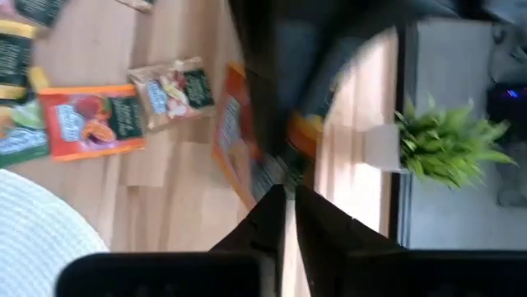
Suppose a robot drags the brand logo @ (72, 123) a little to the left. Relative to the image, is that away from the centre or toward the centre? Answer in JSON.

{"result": "away from the centre"}

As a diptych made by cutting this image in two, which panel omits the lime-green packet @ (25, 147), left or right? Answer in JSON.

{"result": "right"}

